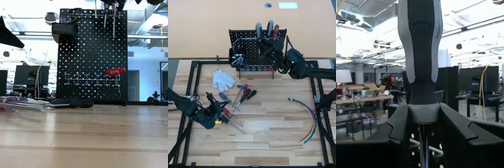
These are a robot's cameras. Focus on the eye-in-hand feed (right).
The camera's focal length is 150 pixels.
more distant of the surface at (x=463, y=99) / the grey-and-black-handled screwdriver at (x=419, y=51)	the surface at (x=463, y=99)
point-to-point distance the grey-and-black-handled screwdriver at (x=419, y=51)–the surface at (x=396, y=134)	0.06 m
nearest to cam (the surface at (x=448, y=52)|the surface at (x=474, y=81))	the surface at (x=474, y=81)
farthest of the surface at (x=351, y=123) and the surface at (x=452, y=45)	the surface at (x=452, y=45)
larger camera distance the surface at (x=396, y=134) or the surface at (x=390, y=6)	the surface at (x=390, y=6)
